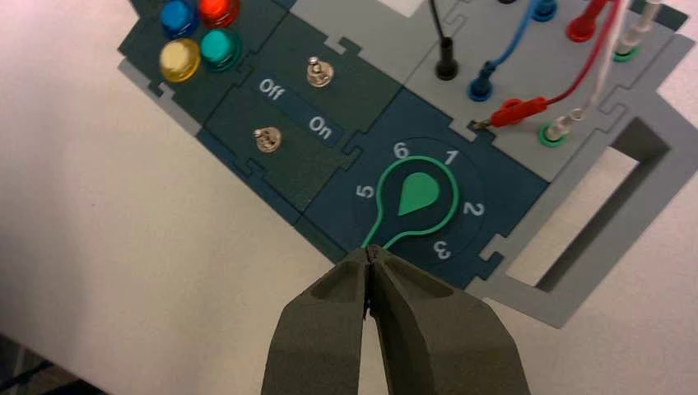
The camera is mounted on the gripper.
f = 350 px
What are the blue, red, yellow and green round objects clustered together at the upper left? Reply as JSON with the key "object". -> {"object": "push buttons"}
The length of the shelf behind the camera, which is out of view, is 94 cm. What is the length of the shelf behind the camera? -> The shelf behind the camera is 94 cm long.
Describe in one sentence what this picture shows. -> A dark gripper reaches toward a puzzle-like task board with coloured buttons, toggle switches, a numbered dial area and plugged-in cables, lying on a pale surface.
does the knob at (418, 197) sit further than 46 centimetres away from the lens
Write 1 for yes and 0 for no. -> 0
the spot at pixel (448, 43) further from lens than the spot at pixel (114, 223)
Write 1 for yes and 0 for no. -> 0
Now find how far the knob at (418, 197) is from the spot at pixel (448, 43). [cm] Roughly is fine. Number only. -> 8
